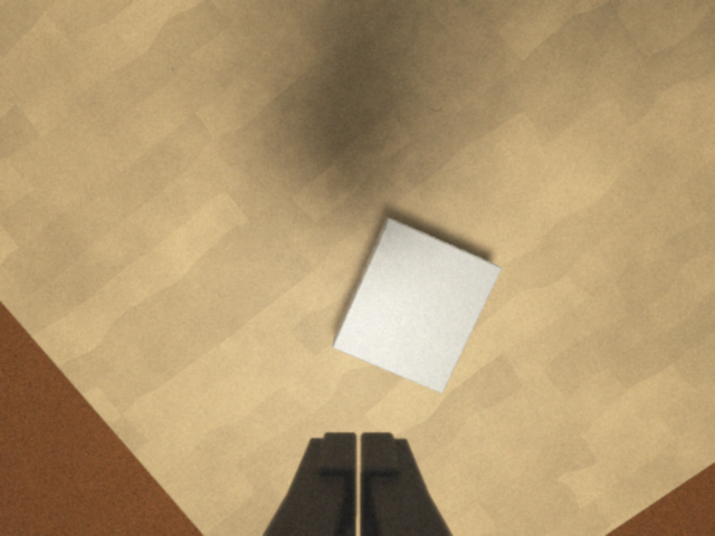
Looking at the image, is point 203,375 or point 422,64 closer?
point 422,64

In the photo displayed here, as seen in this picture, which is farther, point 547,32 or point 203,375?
point 203,375

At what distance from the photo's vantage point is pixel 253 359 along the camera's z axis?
30.0 centimetres

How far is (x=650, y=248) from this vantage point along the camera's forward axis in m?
0.292

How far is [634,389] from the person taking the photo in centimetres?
30.3

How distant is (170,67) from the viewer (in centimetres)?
27.9

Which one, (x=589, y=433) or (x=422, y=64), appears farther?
(x=589, y=433)

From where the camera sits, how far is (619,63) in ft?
0.914

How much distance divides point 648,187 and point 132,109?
28.0cm

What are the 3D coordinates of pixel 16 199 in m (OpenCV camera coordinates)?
(-0.186, -0.037, 0.288)

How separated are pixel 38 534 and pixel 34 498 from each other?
7.7 cm

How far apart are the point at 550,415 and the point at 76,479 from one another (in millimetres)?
1047

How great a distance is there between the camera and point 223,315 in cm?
29.7

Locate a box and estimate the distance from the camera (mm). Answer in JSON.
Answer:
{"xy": [415, 305], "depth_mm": 273}

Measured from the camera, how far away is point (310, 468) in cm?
10.0

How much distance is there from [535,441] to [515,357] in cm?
5.2

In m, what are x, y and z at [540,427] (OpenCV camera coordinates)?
(0.105, 0.092, 0.306)

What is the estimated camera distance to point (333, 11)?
0.902 ft
